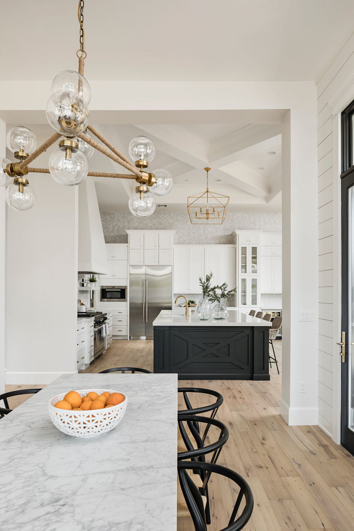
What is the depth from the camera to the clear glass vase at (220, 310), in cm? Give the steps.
Edge pixels: (219, 302), (219, 319)
True span across the view ≈ 24.2 cm
Apparent span = 319 − 302 = 17 px
Focal length ≈ 390 px
Distance = focal length × true span / apparent span = 390 × 24.2 / 17 = 555.2 cm
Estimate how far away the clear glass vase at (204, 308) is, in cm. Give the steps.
Edge pixels: (203, 297), (203, 320)
True span across the view ≈ 32.6 cm
Apparent span = 320 − 297 = 23 px
Distance = focal length × true span / apparent span = 390 × 32.6 / 23 = 552.8 cm
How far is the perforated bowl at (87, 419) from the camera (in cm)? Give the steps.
Edge pixels: (49, 414), (127, 407)
True span across the view ≈ 30.0 cm
Apparent span = √((127 − 49)² + (414 − 407)²) = 78 px
Distance = focal length × true span / apparent span = 390 × 30.0 / 78 = 150.0 cm
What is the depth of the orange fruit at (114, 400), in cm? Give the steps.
Edge pixels: (106, 399), (124, 398)
True span across the view ≈ 7.7 cm
Apparent span = √((124 − 106)² + (399 − 398)²) = 18 px
Distance = focal length × true span / apparent span = 390 × 7.7 / 18 = 166.8 cm
